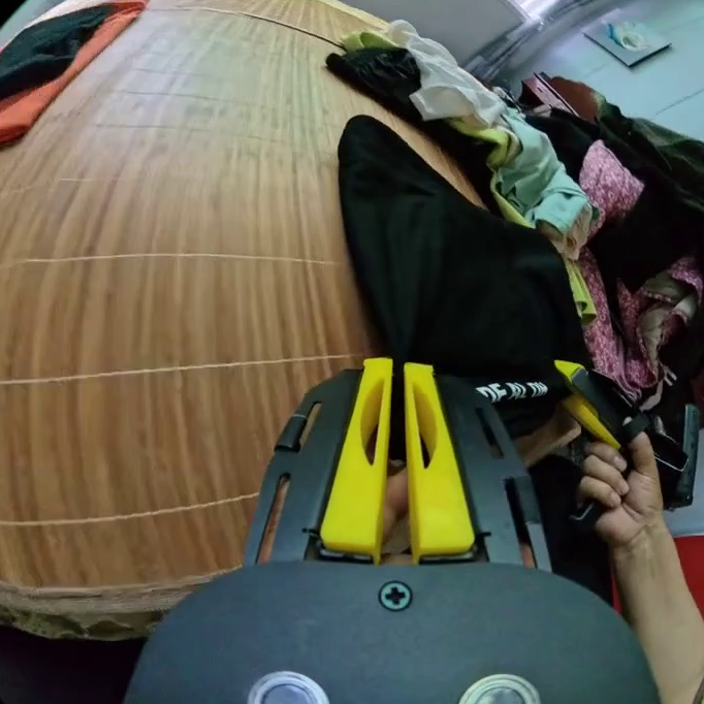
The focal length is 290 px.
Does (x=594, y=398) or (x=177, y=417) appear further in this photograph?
(x=594, y=398)

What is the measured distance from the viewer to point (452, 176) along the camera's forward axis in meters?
0.369

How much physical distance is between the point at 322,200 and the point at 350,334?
0.116 metres

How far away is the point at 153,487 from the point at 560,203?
0.560 metres

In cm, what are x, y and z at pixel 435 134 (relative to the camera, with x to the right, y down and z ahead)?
(12.2, -35.6, 38.7)

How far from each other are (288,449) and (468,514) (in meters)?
0.054

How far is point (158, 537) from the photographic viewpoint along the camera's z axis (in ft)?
0.328

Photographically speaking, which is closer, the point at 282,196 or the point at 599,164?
the point at 282,196

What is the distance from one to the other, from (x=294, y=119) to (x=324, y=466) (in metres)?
0.316

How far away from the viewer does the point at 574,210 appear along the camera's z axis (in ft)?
1.103

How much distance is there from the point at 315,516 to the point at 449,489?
1.39 inches

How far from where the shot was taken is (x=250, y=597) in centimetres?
4.4

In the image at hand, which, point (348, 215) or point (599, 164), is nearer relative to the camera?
point (348, 215)

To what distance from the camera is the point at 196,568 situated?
0.102 metres

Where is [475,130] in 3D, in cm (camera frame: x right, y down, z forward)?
(18.5, -36.4, 36.7)

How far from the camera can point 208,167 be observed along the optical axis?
6.97 inches

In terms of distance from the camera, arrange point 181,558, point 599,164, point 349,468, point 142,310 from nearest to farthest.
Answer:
point 349,468 → point 181,558 → point 142,310 → point 599,164

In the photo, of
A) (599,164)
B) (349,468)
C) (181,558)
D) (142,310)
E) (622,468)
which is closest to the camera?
(349,468)

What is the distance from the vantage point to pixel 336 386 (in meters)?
0.107

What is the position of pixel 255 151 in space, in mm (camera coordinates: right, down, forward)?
(-83, -163, 203)

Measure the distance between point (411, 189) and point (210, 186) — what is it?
180mm

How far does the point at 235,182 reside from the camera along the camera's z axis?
18.5 centimetres

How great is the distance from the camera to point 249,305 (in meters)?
0.161
